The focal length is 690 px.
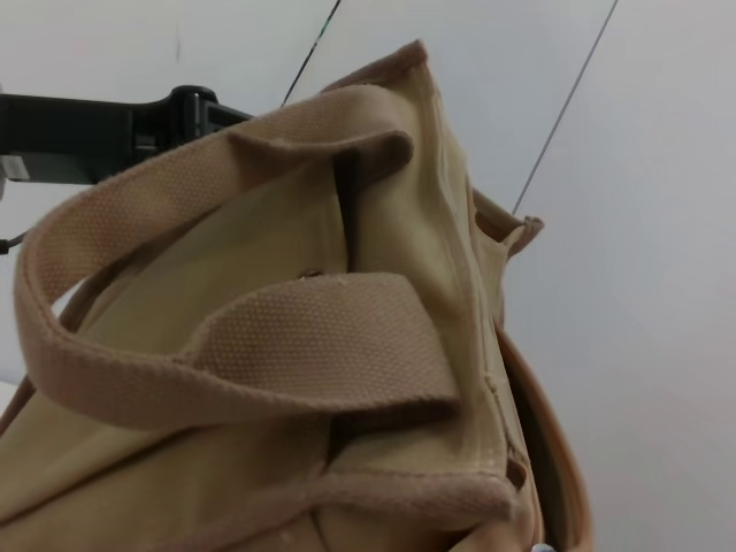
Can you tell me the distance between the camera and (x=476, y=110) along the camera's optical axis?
701mm

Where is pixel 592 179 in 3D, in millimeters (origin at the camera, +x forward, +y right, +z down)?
(636, 197, -89)

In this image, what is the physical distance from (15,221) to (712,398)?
688 millimetres

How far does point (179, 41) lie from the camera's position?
78.9 cm

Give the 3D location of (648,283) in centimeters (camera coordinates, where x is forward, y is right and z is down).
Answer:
(59.1, 22.9, 0.5)

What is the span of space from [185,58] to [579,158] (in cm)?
45.2

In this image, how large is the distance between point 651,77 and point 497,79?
0.144 metres

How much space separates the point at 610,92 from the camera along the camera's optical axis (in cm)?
65.7

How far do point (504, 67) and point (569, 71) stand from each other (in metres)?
0.065

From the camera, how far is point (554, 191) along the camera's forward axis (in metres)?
0.646

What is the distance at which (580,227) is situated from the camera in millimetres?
625

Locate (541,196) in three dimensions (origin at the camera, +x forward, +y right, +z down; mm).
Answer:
(649, 154, -76)

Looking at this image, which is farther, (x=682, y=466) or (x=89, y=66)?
(x=89, y=66)

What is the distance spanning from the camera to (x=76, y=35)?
0.725m

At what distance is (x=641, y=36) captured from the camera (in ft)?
2.178

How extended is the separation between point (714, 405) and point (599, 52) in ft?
1.128

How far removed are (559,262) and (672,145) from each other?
0.143 m

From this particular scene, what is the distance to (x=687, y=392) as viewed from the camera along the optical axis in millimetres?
556

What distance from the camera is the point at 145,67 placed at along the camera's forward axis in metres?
0.774
